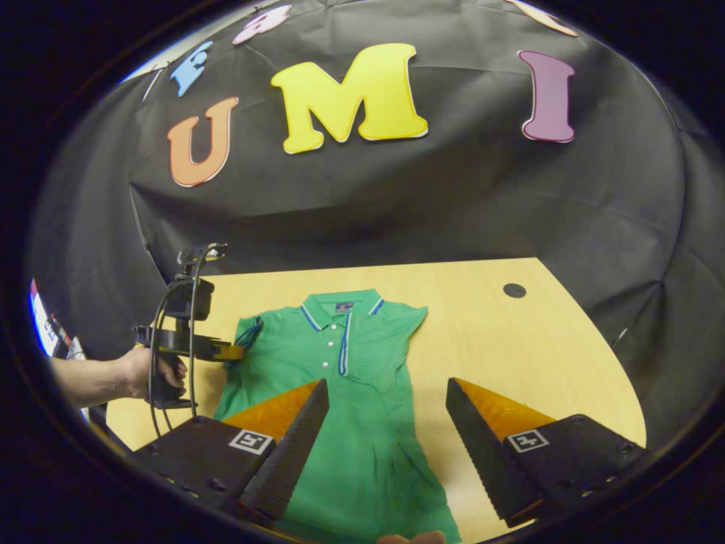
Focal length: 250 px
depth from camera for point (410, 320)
around 42.7 centimeters
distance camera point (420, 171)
around 48.6 centimeters
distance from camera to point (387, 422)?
around 26.8 centimeters
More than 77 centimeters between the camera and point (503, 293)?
nope
